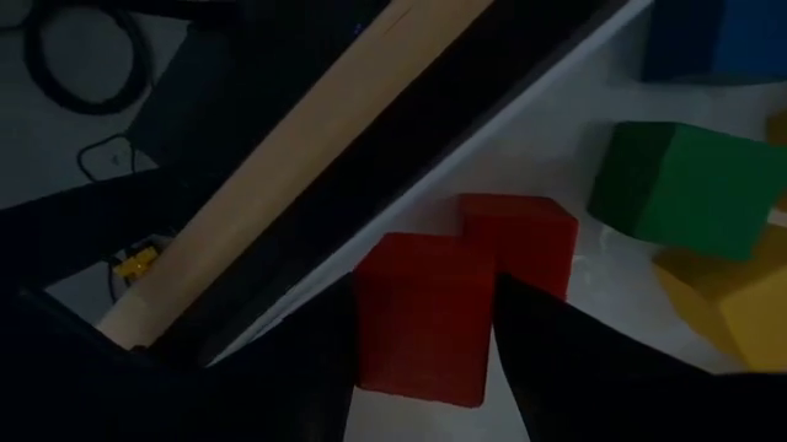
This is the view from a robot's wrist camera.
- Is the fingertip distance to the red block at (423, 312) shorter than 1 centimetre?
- no
